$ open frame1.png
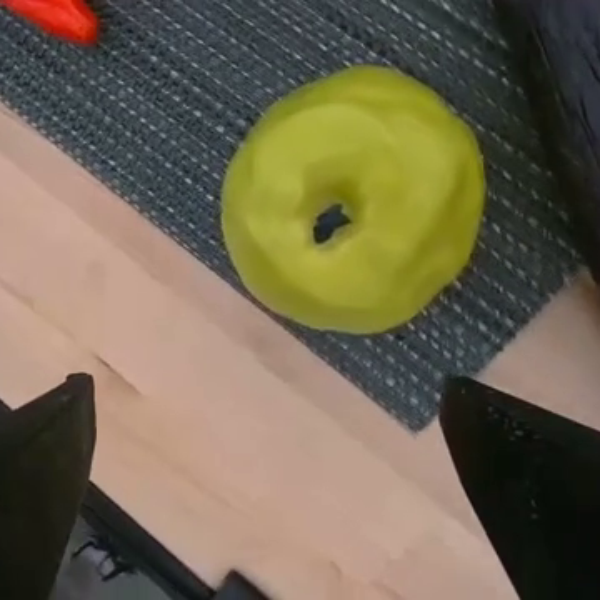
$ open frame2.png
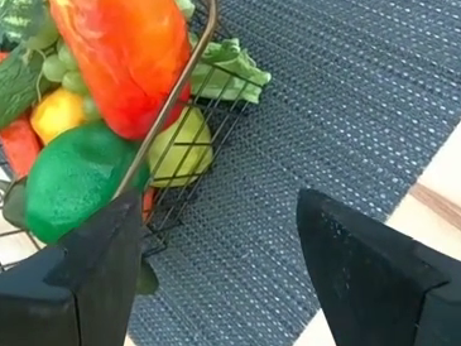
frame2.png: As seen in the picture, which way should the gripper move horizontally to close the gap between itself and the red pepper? left
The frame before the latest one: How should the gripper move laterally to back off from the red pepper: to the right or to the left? right
